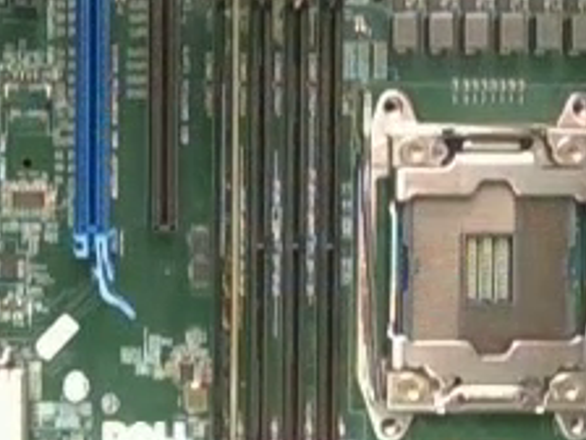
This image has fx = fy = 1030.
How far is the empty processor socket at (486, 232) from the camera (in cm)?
30.4
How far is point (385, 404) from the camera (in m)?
0.31
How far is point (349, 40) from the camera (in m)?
0.31
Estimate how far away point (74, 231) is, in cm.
30.3
